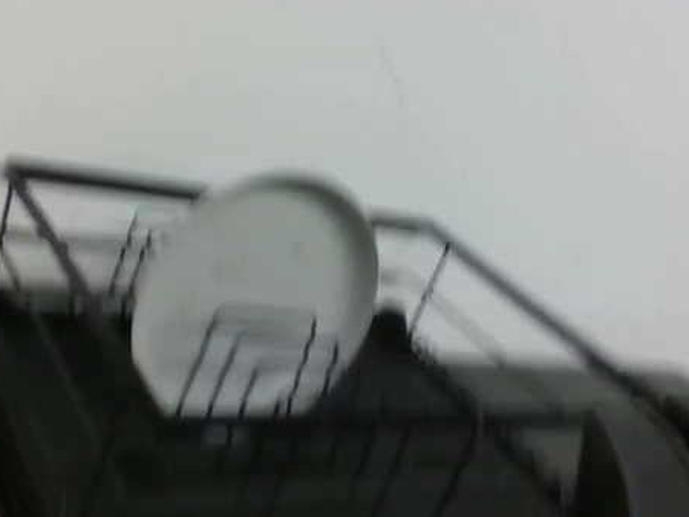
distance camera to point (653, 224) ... 101.6 centimeters
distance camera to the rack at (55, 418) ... 60.3 centimeters
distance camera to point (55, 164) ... 66.0 centimeters
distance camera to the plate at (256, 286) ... 64.3 centimeters
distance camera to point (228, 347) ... 64.9 centimeters
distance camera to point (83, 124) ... 65.6 centimeters
